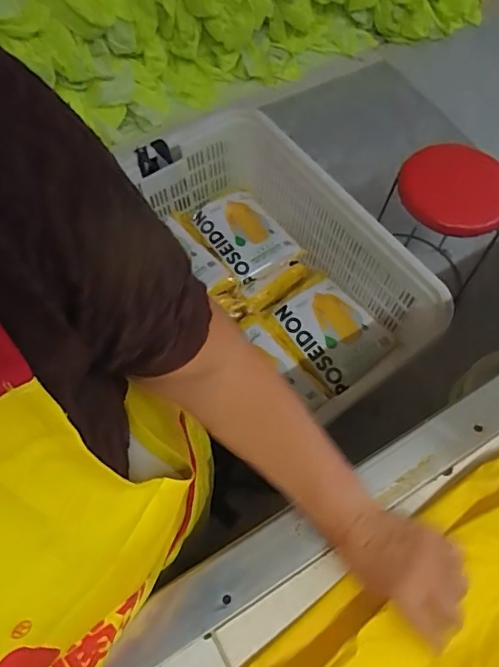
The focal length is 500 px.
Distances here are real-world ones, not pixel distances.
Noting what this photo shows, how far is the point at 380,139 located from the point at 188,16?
2.459 ft

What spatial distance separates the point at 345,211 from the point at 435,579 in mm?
931

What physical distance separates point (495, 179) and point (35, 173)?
3.984 ft

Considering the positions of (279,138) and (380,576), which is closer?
(380,576)

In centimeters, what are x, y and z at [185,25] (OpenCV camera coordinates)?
(-20.9, -102.2, 165.7)

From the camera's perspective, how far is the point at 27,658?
0.243m

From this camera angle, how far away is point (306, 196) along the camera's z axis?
4.153 ft

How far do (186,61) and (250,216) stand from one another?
73.9cm

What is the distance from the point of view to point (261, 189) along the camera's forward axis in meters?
1.386

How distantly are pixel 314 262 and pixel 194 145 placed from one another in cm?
46.2

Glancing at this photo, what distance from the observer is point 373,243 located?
1182mm

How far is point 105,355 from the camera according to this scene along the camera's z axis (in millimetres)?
251

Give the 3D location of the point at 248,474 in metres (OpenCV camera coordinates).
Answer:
(0.000, 0.337, 1.216)

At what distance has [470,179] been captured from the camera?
1149 millimetres

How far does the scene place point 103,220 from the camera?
218 millimetres

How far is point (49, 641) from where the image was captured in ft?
0.820

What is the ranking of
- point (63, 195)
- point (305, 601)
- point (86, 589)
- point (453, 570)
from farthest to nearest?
point (305, 601), point (453, 570), point (86, 589), point (63, 195)

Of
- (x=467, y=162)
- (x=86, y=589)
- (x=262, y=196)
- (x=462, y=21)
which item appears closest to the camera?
(x=86, y=589)

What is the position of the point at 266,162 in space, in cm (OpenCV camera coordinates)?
(4.6, -44.5, 129.9)

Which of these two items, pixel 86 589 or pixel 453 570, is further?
pixel 453 570

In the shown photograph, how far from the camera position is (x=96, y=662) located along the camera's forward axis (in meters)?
0.345

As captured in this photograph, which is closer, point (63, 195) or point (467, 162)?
point (63, 195)

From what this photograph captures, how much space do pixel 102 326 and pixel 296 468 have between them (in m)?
0.239
